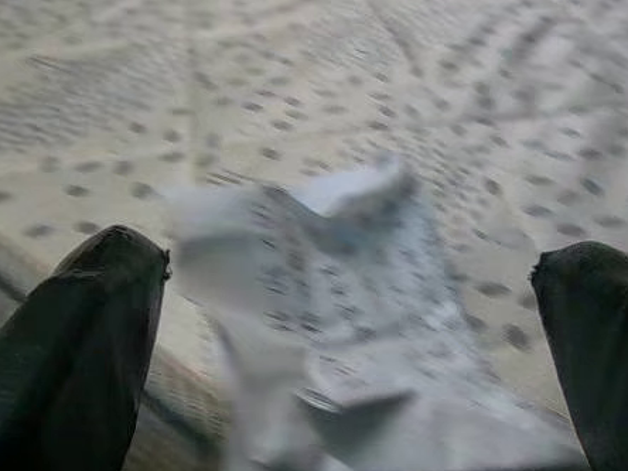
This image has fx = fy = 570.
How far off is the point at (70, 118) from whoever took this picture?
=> I'd say 9.3 inches.
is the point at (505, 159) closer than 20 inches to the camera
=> Yes.
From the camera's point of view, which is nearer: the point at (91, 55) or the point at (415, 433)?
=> The point at (415, 433), I think.
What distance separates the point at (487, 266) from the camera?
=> The point at (487, 266) sits about 6.5 inches away.
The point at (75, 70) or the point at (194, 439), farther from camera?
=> The point at (75, 70) is the farther one.
